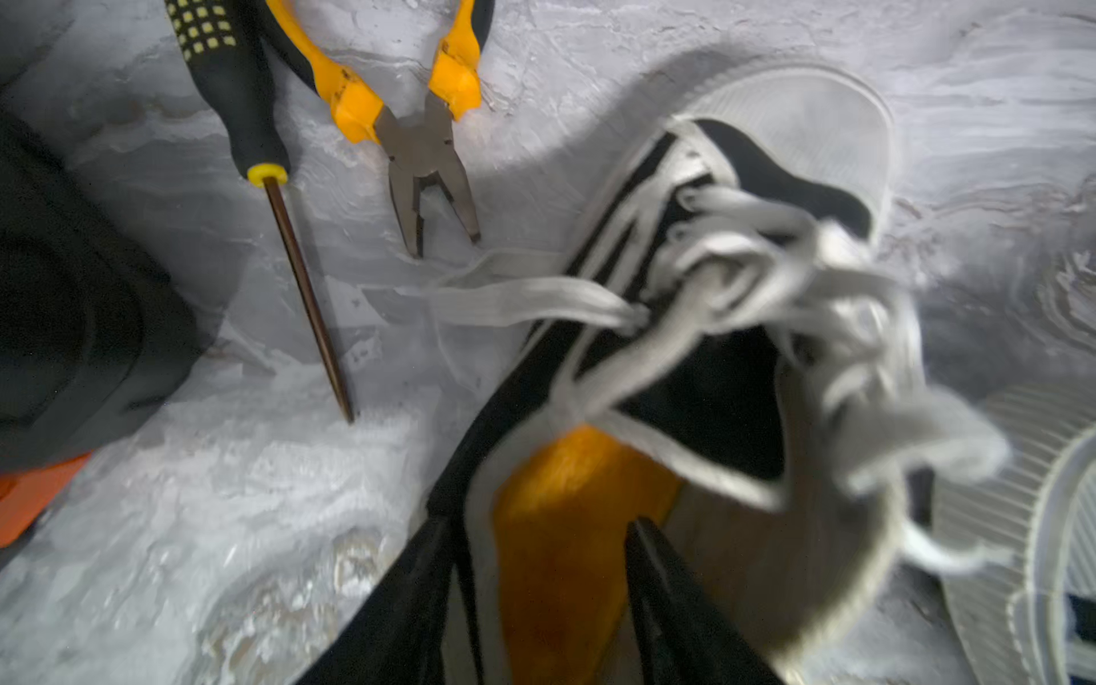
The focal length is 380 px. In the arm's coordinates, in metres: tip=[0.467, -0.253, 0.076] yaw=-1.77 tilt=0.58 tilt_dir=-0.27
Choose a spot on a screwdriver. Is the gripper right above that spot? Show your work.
Screwdriver: pixel (214, 27)
Spot straight below the gripper: (532, 474)
Error right in the image ~ -0.119 m
Error up in the image ~ 0.159 m
Image right, in the arm's axes = (cos(yaw), sin(yaw)) = (cos(-1.77), sin(-1.77)) = (-0.198, -0.980)
Image up, in the arm's axes = (-sin(yaw), cos(yaw)) = (0.980, -0.198)
Move = error right * image right + error up * image up = -0.119 * (-0.198, -0.980) + 0.159 * (0.980, -0.198) = (0.179, 0.085) m
Target = tip + move = (0.467, -0.253) + (0.179, 0.085) = (0.646, -0.168) m
Length of the move = sqrt(0.179**2 + 0.085**2) = 0.198 m
Lined up (within 0.02 m)? 0.198 >= 0.02, so no
